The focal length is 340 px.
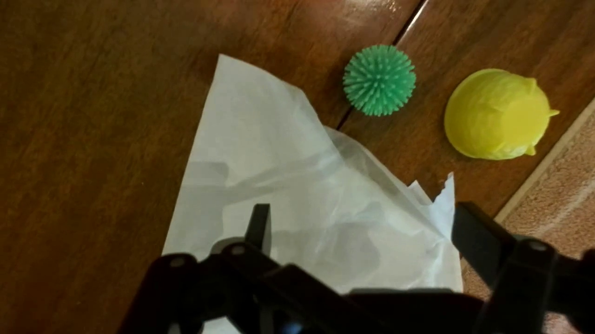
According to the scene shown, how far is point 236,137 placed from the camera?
0.20 m

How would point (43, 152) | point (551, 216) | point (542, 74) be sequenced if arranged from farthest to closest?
point (551, 216) > point (542, 74) > point (43, 152)

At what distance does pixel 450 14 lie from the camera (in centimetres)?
20.7

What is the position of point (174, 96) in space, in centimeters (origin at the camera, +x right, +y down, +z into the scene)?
(-7.2, -4.1, 19.5)

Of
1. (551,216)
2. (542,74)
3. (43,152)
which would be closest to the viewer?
(43,152)

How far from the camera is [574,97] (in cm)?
23.6

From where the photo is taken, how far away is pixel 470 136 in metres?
0.21

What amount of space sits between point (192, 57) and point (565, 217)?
28.8 centimetres

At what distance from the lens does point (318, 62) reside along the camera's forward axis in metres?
0.20

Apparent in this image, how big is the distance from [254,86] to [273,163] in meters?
0.05

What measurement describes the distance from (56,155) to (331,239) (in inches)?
6.71

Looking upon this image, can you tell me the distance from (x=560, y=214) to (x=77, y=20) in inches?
13.37

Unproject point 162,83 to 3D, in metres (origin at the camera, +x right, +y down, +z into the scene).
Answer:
(-0.077, -0.048, 0.192)

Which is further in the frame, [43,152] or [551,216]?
[551,216]

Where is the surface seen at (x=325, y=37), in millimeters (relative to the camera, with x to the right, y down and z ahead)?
(15, -77, 199)

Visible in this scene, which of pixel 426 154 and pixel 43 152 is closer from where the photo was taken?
pixel 43 152

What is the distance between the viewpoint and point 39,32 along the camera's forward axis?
0.18 m

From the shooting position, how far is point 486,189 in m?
0.24

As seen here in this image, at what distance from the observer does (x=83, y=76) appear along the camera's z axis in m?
0.18

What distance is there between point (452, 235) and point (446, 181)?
0.07 metres

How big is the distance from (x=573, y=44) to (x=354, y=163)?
0.545 ft

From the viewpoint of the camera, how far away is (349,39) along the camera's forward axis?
202 mm

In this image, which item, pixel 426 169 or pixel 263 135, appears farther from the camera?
pixel 426 169
